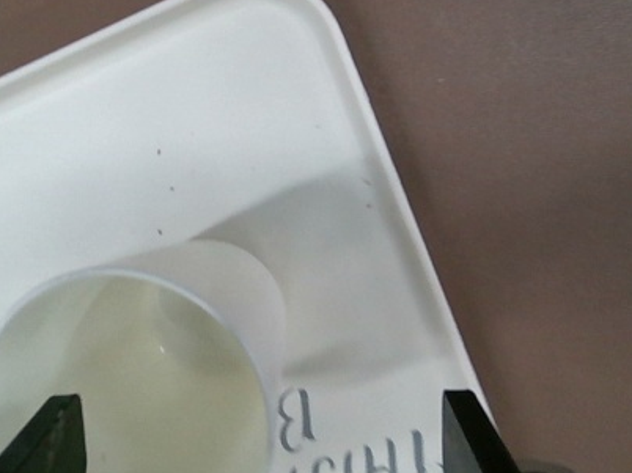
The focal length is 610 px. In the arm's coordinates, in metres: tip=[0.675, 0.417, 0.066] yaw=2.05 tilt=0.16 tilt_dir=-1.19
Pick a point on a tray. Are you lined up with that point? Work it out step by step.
Tray: at (211, 117)
Where the gripper would land: (264, 402)
Error right in the image: about -0.031 m
Error up in the image: about 0.078 m
Image right, in the arm's axes = (cos(yaw), sin(yaw)) = (cos(2.05), sin(2.05)) = (-0.461, 0.887)
Image up, in the arm's axes = (-sin(yaw), cos(yaw)) = (-0.887, -0.461)
Move = error right * image right + error up * image up = -0.031 * (-0.461, 0.887) + 0.078 * (-0.887, -0.461) = (-0.055, -0.063) m
Goal = tip + move = (0.675, 0.417) + (-0.055, -0.063) = (0.620, 0.354) m
Distance to move = sqrt((-0.055)^2 + (-0.063)^2) = 0.084 m
Lined up (within 0.02 m)? 0.084 >= 0.02, so no
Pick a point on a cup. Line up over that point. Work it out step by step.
Cup: at (165, 337)
Where the gripper would land: (264, 402)
Error right in the image: about -0.050 m
Error up in the image: about -0.005 m (measured parallel to the ground, though from here the point appears above the landing spot)
Image right, in the arm's axes = (cos(yaw), sin(yaw)) = (cos(2.05), sin(2.05)) = (-0.461, 0.887)
Image up, in the arm's axes = (-sin(yaw), cos(yaw)) = (-0.887, -0.461)
Move = error right * image right + error up * image up = -0.050 * (-0.461, 0.887) + (-0.005) * (-0.887, -0.461) = (0.027, -0.042) m
Goal = tip + move = (0.675, 0.417) + (0.027, -0.042) = (0.702, 0.375) m
Distance to move = sqrt(0.027^2 + (-0.042)^2) = 0.050 m
Lined up already (within 0.02 m)? 0.050 >= 0.02, so no
